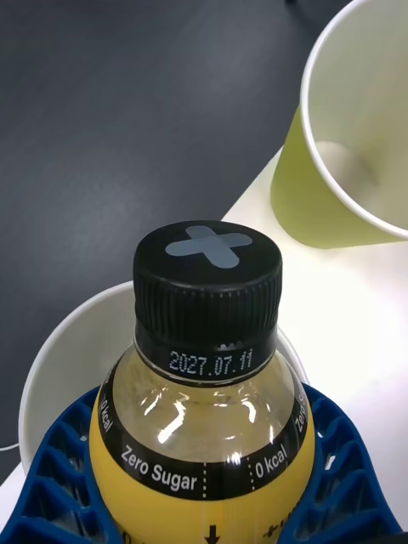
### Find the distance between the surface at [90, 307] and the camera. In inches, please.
9.4 inches

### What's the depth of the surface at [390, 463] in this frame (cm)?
45.4 centimeters

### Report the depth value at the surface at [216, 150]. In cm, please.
96.4 centimeters

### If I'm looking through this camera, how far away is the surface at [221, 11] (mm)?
1086 millimeters

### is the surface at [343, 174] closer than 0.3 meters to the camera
no

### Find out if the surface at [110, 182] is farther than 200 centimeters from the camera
no

